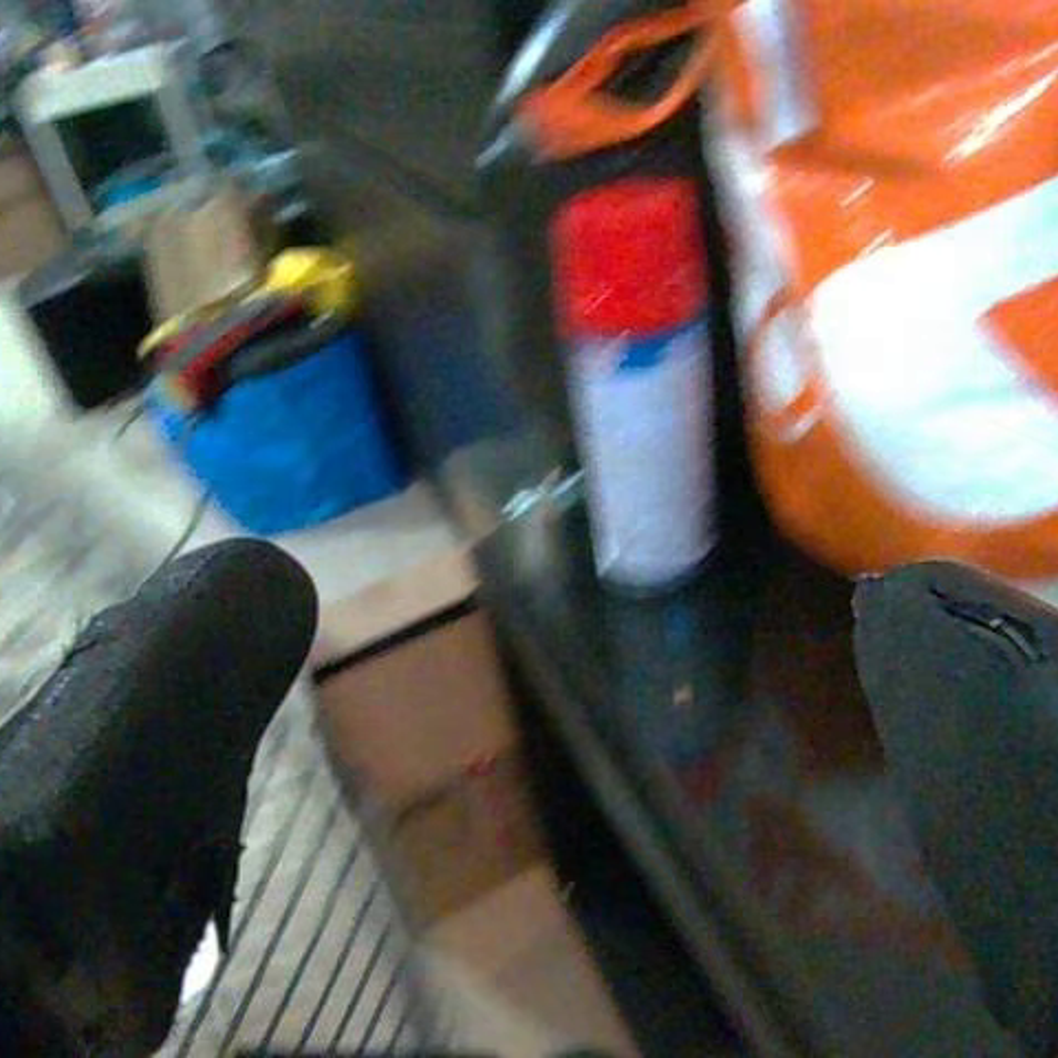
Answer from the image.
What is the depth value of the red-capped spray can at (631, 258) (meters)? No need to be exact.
0.37 meters
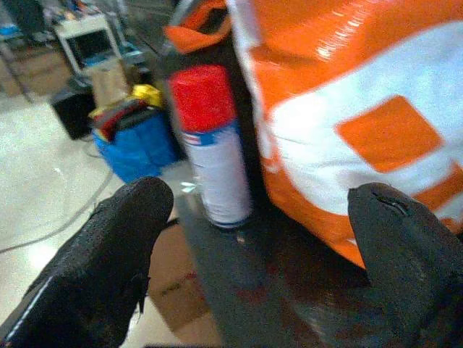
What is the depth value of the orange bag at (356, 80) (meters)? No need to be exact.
0.20 meters
